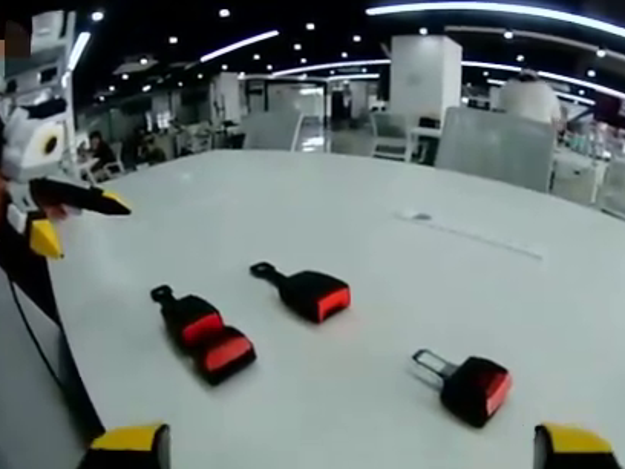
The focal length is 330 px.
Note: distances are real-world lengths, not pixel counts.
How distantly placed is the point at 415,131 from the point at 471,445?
338.8cm

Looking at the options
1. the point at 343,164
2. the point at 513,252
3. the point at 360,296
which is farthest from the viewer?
the point at 343,164

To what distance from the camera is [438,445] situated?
18.3 cm

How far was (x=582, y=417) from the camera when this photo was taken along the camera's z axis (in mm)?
172

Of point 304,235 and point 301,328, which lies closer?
point 301,328

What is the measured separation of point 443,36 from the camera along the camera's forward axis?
415.9 centimetres

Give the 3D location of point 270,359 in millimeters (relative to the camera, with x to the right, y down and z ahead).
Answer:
(-40, 113, 280)

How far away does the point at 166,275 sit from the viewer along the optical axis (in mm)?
443

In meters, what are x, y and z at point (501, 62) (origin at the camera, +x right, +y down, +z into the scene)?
(3.406, -3.445, 4.746)

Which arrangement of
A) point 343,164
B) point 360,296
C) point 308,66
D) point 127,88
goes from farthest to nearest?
point 308,66 > point 127,88 > point 343,164 > point 360,296

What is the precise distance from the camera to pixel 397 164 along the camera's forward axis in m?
1.185

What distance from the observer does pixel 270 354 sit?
0.939 ft

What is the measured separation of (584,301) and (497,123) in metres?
0.931

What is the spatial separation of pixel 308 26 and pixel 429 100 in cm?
260.7

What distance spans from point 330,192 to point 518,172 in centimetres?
72.4

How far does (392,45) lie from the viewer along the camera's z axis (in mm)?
4686

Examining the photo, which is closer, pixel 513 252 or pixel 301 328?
pixel 301 328

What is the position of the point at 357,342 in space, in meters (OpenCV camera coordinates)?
(0.043, 0.103, 0.297)

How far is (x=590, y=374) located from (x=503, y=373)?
0.442 feet

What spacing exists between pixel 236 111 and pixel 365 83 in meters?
2.691

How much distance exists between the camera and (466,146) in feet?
3.677

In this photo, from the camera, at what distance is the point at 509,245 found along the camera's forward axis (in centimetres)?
50.1

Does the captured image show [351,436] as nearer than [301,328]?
Yes
